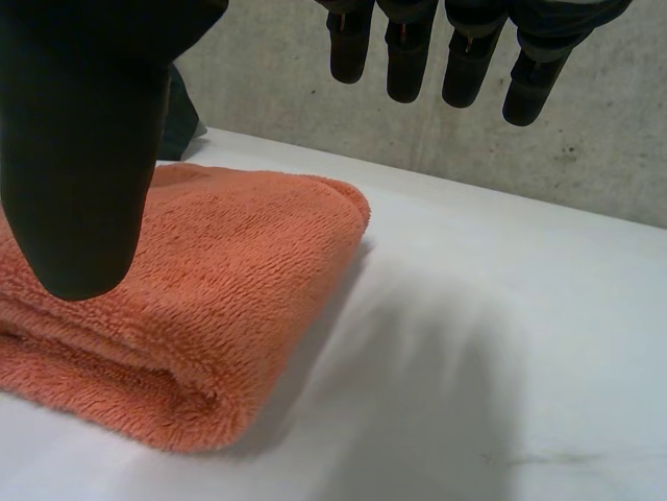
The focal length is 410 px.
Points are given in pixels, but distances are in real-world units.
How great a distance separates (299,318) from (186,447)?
6.2 centimetres

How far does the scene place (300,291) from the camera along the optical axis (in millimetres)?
179

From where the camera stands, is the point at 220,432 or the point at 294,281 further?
the point at 294,281

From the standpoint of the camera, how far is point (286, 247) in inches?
7.50

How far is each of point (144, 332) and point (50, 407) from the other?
0.187 feet

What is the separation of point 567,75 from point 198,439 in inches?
23.87

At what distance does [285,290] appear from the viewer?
0.17 m

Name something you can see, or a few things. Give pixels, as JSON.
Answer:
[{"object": "folded towel", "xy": [199, 303]}]

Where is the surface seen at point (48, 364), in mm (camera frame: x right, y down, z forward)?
(-111, 46, 161)

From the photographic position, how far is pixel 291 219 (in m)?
0.22

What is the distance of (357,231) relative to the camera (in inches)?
10.29

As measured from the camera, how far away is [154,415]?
0.15 metres

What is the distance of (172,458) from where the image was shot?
0.14 metres

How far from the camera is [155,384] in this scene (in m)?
0.15

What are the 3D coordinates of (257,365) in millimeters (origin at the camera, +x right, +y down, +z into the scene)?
(-25, 41, 144)

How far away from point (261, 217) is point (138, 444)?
0.11 m

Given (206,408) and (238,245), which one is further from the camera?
(238,245)
